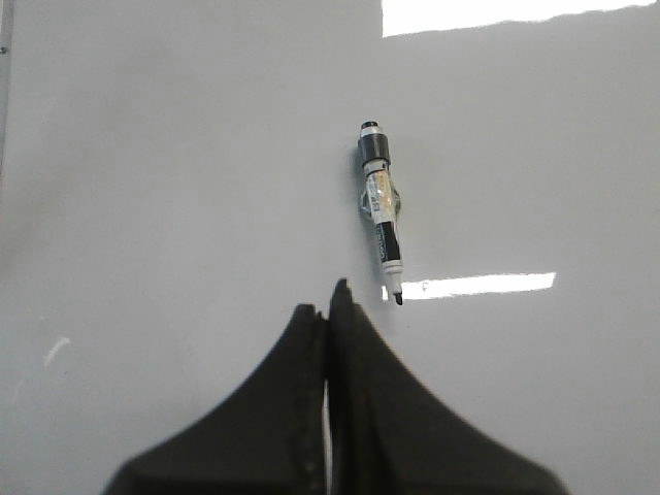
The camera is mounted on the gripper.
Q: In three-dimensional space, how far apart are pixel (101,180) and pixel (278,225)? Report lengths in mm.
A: Somewhere around 138mm.
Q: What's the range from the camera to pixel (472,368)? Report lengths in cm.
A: About 35.3cm from the camera.
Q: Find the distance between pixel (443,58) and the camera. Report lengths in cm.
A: Roughly 39.4cm from the viewpoint.
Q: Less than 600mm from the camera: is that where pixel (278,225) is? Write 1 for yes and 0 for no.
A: 1
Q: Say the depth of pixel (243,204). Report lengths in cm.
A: 37.9cm, roughly.
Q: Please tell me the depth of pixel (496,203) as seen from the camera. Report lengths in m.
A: 0.374m or so.
